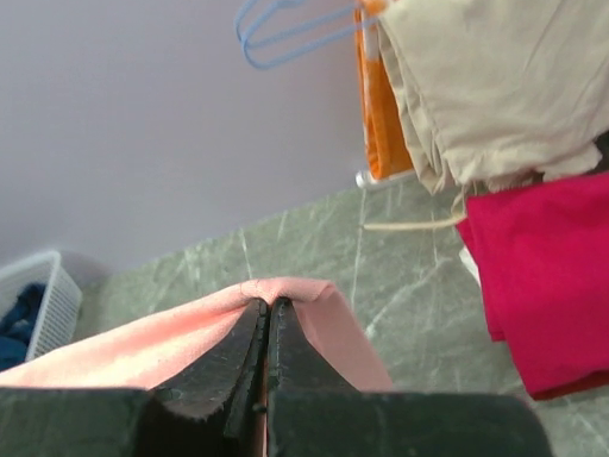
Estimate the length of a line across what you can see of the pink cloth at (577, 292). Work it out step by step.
Physical size ≈ 21.2 cm
Endpoints: (555, 182), (596, 385)
Size in pixels = √((596 − 555)² + (385 − 182)²) = 207 px
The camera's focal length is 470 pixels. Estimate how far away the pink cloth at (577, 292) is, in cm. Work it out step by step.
Depth = focal length × physical size ÷ size in pixels = 470 × 21.2 ÷ 207 = 48.1 cm
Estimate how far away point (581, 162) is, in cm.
49.2
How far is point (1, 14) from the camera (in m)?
0.56
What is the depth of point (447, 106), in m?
0.45
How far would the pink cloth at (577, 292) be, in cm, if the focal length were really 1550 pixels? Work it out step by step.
Depth = focal length × physical size ÷ size in pixels = 1550 × 21.2 ÷ 207 = 158.7 cm
